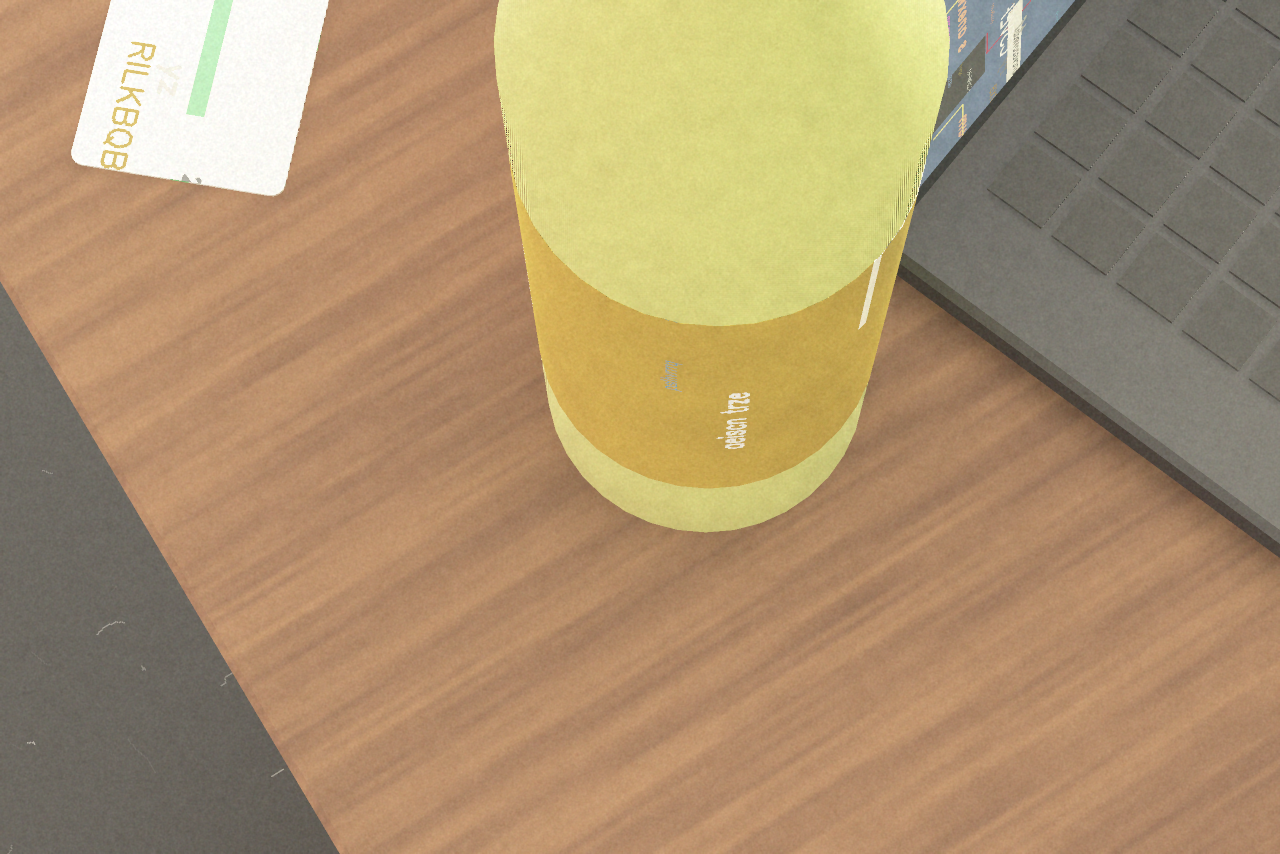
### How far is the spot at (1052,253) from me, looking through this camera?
58.0cm

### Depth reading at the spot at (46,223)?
59.9cm

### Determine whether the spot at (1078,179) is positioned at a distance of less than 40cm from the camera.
No

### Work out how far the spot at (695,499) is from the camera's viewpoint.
54.6cm

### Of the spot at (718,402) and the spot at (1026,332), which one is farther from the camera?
The spot at (1026,332)

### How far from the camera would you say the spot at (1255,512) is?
56.1cm

